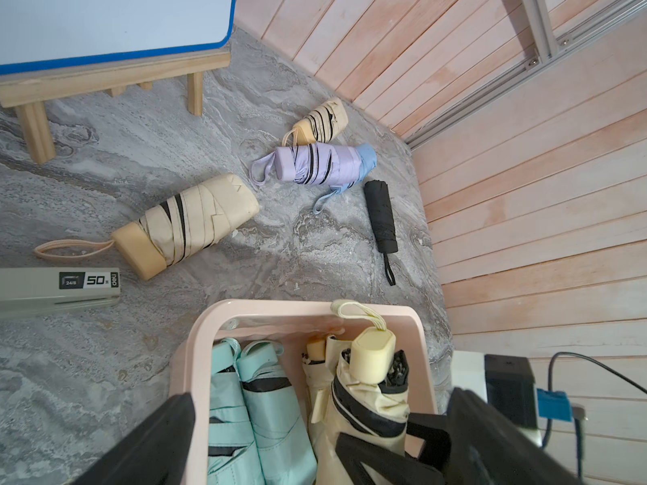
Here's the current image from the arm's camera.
Seen from the camera, the point at <468, 148> lies at a depth of 0.77 m.
Seen from the camera, the point at <438, 304> lies at a depth of 0.71 m.
Seen from the camera, the point at <633, 114> lies at a depth of 0.56 m.
Seen from the camera, the point at <115, 115> lies at a depth of 0.31 m.
